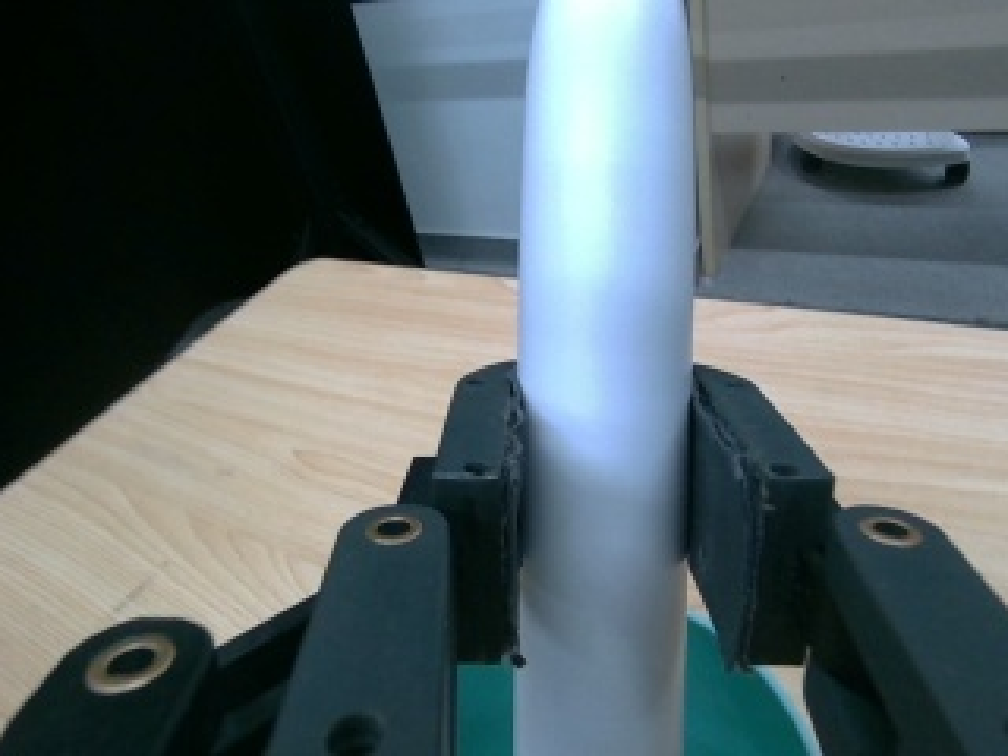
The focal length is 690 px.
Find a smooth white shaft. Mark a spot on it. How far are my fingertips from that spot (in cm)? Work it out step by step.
Where the fingertips would meet: at (594, 417), depth ≈ 11.2 cm
Smooth white shaft: at (609, 133), depth ≈ 8.5 cm
Ahead = object depth - fingertip depth = 8.5 - 11.2 = -2.7 cm
Right of the fingertips ≈ 0.0 cm
Down from the fingertips ≈ -3.7 cm
Straight-line distance = √(ahead² + right² + down²) = √((-2.7)² + 0.0² + (-3.7)²) = 4.6 cm
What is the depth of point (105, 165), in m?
1.02
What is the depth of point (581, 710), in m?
0.09
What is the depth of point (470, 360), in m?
0.40
